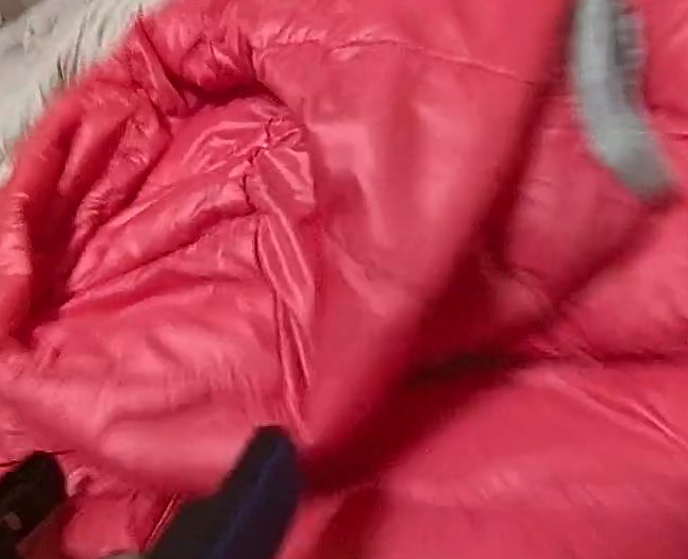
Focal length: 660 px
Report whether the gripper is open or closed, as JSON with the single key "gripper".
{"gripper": "open"}
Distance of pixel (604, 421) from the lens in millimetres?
107
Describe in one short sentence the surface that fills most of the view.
Shiny red puffy fabric fills most of the view.
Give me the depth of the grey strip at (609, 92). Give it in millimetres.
132
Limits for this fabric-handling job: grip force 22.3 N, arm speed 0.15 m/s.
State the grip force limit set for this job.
22.3 N
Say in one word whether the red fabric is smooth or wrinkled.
Wrinkled
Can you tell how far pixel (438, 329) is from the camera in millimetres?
132
